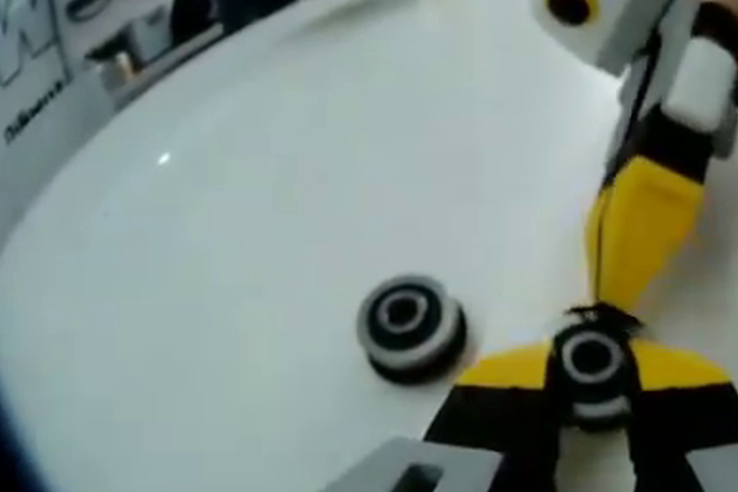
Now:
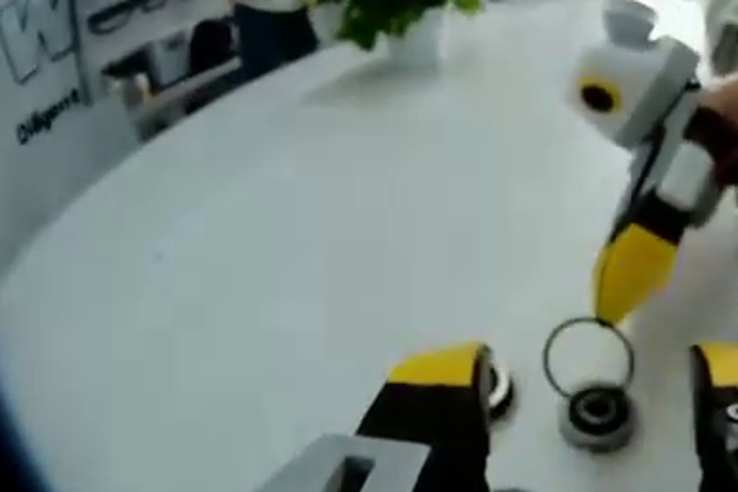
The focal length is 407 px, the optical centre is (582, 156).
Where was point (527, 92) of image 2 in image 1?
[509, 7]
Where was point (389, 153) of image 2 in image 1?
[353, 72]
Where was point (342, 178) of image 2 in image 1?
[298, 101]
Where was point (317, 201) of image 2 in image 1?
[269, 126]
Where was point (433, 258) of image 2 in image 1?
[384, 168]
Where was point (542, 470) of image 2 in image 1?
hidden
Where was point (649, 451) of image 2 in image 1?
hidden
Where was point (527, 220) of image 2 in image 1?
[502, 119]
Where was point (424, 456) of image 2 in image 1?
on the gripper
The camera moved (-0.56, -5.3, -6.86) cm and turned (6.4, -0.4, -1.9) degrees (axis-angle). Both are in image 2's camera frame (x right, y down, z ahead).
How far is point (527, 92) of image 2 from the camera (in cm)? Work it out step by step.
Match in image 1: (509, 7)
Lens distortion: too large to triangulate
Estimated depth ≈ 64.7 cm
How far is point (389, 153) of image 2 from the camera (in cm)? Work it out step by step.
Match in image 1: (353, 72)
Lens distortion: too large to triangulate
Estimated depth ≈ 47.1 cm
